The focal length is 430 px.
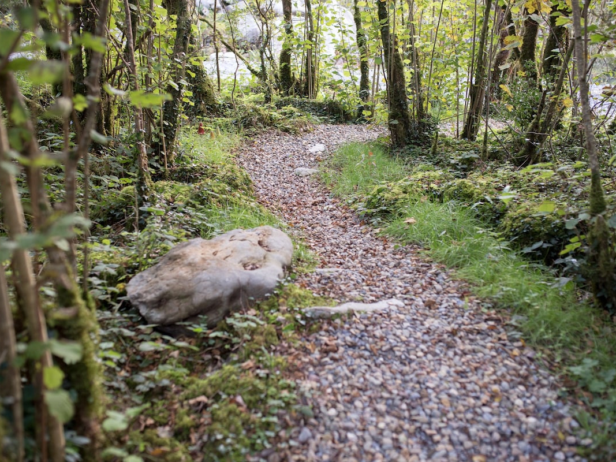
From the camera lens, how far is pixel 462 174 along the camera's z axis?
19.3ft

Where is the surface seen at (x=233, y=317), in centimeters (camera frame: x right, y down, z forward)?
(-50, 58, 289)

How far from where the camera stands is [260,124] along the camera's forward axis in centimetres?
935

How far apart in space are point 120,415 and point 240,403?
2.21 ft

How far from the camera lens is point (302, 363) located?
2.59 meters

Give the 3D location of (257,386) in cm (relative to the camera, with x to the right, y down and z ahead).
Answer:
(-27, 84, 234)

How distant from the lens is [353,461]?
6.64 feet

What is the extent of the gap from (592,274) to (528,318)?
0.51 m

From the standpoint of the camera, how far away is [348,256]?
422 centimetres

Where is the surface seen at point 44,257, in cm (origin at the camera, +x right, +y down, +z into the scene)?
(-191, 19, 316)

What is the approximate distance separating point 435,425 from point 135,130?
3951mm

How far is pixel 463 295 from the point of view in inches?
132

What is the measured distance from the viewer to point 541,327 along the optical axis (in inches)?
111

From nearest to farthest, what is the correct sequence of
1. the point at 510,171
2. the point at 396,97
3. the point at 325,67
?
the point at 510,171
the point at 396,97
the point at 325,67

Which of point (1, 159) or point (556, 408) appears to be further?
point (556, 408)

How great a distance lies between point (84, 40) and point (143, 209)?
2.68 meters

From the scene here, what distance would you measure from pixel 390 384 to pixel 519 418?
0.68 meters

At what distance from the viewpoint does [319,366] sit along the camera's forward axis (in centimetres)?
258

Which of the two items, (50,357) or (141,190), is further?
(141,190)

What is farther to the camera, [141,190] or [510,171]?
[510,171]

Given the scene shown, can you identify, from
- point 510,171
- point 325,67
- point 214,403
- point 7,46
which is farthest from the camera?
point 325,67

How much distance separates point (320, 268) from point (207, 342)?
4.54ft

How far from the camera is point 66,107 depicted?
1.37 metres
